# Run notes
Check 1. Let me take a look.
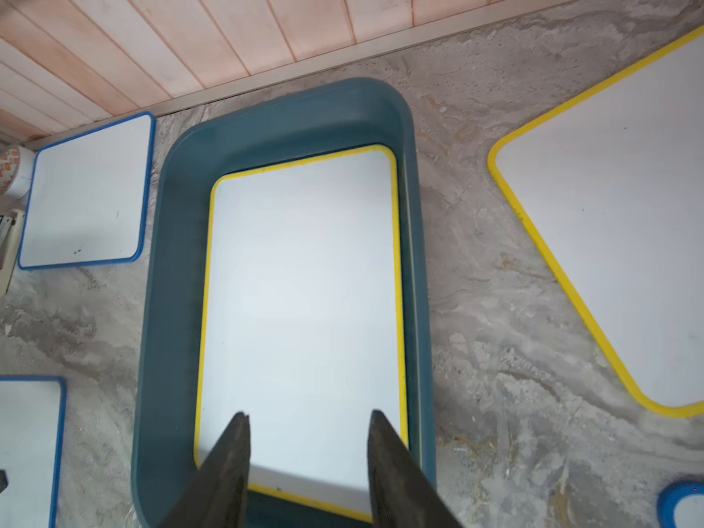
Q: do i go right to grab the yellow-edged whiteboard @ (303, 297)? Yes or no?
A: No
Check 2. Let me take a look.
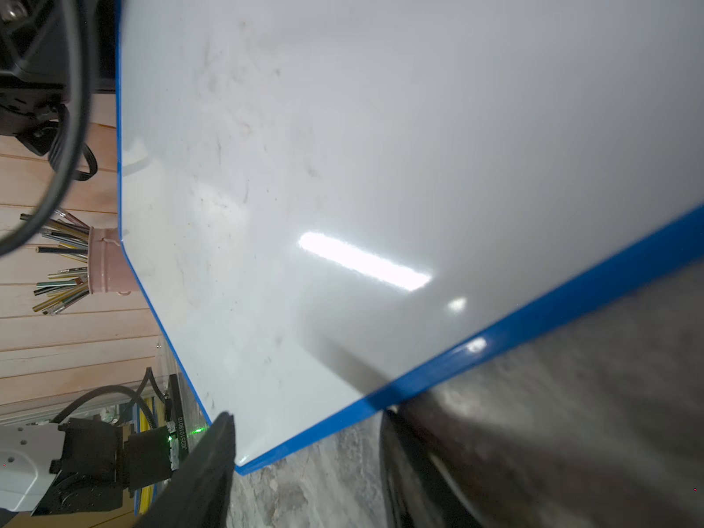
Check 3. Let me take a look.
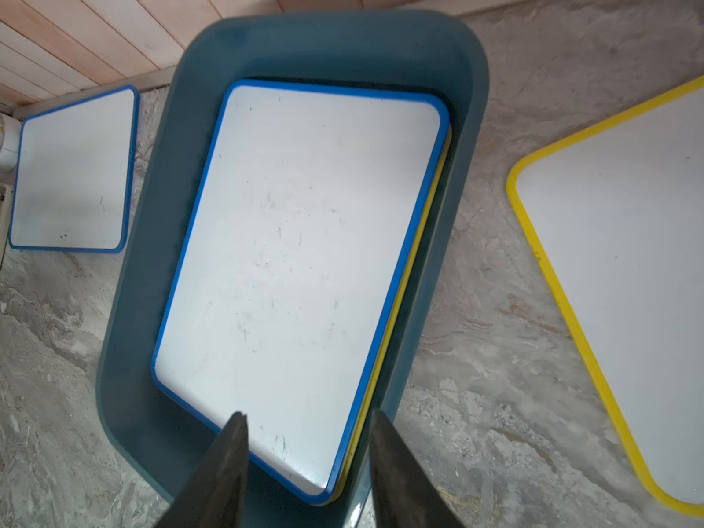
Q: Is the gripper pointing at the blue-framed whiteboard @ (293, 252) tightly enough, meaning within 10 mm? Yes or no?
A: No
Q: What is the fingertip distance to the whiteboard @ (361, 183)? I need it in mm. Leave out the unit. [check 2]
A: 73
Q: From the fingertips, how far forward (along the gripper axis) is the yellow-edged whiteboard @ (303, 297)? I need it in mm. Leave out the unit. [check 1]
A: 194
